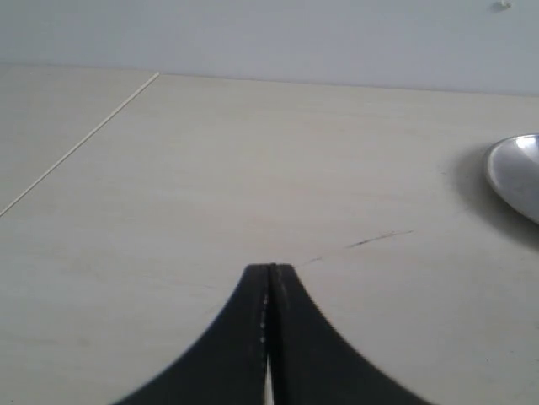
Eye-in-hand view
(1) What's the sideways correction so the jaws line up with the thin dark scratch located at 392,234 (cm)? A rough figure will do. Just the number. Use signs: + is left.
Solution: -11
(2) In the direction the gripper is pointing, how far off is the thin dark scratch located at 392,234 (cm)? A rough figure will do. Just the number.
Solution: 25
